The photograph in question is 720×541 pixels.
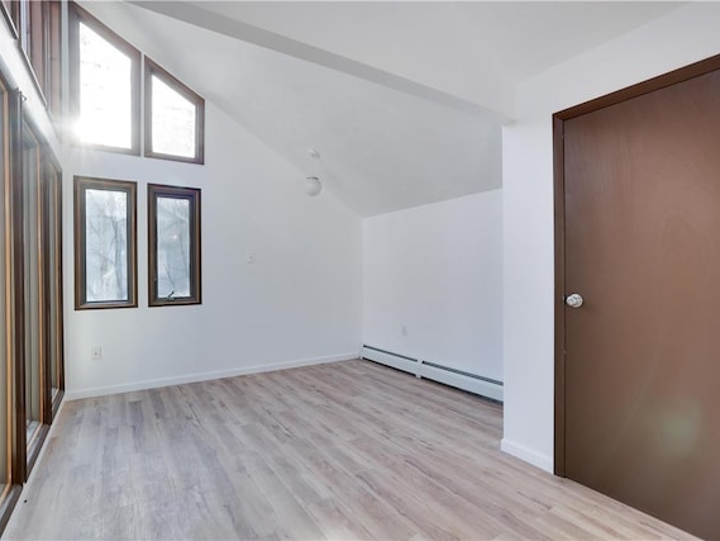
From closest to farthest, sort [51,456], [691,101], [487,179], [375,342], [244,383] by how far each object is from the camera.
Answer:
[691,101]
[51,456]
[487,179]
[244,383]
[375,342]

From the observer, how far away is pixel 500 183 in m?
3.37

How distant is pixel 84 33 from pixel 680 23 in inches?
178

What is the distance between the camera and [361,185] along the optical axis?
444 cm

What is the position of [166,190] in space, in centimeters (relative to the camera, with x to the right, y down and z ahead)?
(-193, -79, 403)

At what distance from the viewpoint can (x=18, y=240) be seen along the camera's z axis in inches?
77.6

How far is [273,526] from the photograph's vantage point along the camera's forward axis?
180 cm

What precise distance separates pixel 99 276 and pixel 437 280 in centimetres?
325

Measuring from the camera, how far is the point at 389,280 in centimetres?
483

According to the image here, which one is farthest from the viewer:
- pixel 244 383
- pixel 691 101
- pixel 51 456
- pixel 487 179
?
pixel 244 383

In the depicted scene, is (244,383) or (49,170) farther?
(244,383)

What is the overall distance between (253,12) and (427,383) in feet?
11.3

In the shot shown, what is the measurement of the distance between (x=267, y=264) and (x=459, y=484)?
10.3 ft

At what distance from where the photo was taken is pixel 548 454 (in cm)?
225

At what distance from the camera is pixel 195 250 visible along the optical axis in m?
4.16

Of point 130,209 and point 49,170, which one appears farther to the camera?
point 130,209

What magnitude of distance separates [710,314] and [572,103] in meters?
1.22

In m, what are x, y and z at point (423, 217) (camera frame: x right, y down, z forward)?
(0.68, -0.57, 4.30)

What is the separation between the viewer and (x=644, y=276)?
1.86m

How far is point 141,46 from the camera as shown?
152 inches

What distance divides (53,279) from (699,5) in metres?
4.12

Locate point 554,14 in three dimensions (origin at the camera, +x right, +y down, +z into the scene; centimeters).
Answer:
(95, -124, 192)
